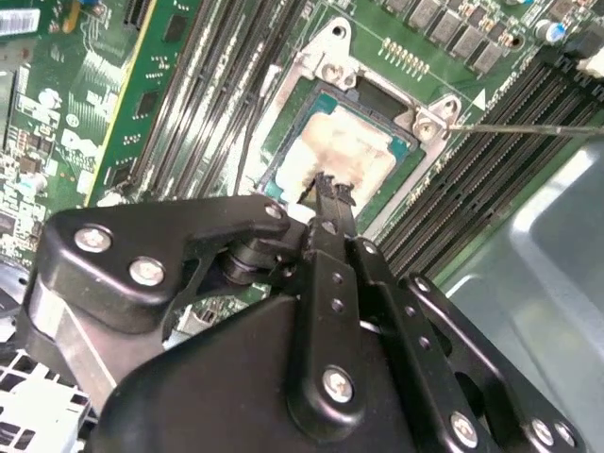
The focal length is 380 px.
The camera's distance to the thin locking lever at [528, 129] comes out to 4.6 inches.
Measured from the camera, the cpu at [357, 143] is 6.2 inches away.
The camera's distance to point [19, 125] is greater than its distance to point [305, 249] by 2.2 inches.
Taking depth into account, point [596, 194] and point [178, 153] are 7.1 inches apart.
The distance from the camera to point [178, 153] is 6.6 inches.
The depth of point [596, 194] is 6.1 inches.
